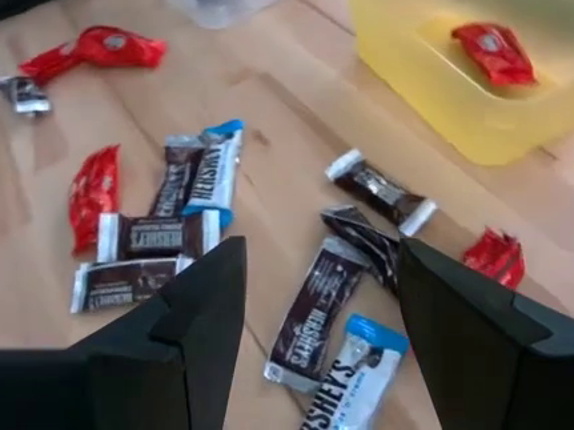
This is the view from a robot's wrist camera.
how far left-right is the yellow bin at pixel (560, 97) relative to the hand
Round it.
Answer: 14 cm to the right
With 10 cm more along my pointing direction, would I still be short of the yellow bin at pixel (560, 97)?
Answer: yes
